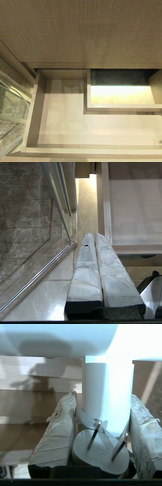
Question: Depth to point (5, 450), please.
Answer: 24.7 centimeters

Question: I'd like the distance from the camera to point (11, 437).
Answer: 27.1 centimeters

Question: Work out how far point (3, 463) is from point (11, 437).
Answer: 4.5 centimeters

Question: closest to cam between point (3, 463) and point (43, 372)?
Answer: point (3, 463)

Question: Determine whether point (43, 391) or point (144, 396) is closer to the camera.
Answer: point (144, 396)

Question: Can you tell how far point (160, 381) is from the camera?
Answer: 43.0 centimeters

